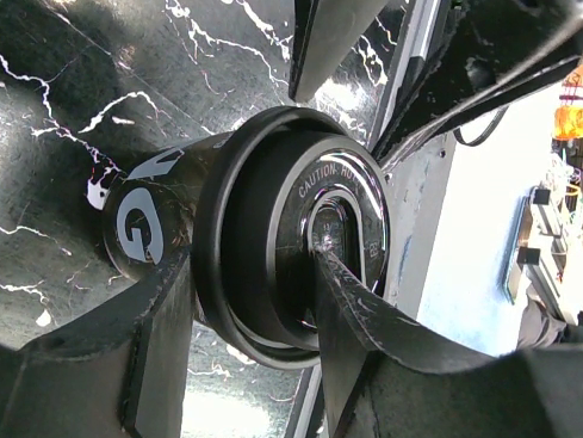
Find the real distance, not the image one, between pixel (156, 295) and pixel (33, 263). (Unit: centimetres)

About 10.9 cm.

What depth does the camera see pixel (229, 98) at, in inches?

About 10.0 in.

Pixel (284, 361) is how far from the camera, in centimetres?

About 15.1 cm.

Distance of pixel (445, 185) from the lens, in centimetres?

About 50.1 cm.

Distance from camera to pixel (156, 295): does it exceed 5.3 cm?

Yes.

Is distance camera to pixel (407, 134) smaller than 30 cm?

Yes.

